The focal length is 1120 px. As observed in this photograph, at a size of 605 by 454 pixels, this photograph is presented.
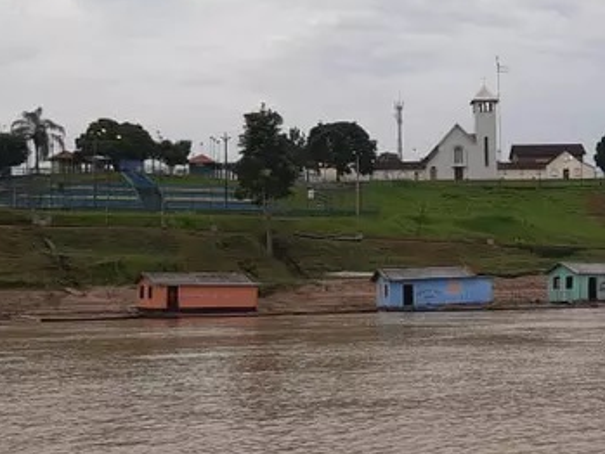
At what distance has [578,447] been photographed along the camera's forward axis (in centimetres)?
1741

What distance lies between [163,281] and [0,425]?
1551 inches

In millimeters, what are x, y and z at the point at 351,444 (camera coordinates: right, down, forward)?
(817, 3592, 18441)

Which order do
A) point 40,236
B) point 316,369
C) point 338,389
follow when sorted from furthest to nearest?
point 40,236
point 316,369
point 338,389

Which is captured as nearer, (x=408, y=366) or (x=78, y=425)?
(x=78, y=425)

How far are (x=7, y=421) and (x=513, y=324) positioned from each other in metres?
34.4

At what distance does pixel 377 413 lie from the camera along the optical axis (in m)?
22.2

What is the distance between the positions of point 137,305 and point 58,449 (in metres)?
44.1

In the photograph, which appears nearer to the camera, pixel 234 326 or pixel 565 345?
pixel 565 345

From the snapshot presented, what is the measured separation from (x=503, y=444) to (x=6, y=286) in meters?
48.8

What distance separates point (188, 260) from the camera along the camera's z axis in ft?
237

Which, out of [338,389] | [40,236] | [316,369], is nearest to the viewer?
[338,389]

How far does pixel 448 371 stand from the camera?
3037 centimetres

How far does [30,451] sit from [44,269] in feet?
159

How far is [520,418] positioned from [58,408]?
9.85 m

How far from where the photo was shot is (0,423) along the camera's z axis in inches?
875

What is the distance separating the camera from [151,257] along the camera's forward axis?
7174cm

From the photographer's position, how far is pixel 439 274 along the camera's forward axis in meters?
67.3

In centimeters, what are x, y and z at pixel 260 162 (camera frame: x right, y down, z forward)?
(-270, -441, 7738)

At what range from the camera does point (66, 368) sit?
110 feet

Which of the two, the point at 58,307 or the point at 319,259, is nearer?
the point at 58,307

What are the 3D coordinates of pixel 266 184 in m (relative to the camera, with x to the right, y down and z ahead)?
(-2.33, -2.86, 76.94)

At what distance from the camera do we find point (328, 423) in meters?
21.0
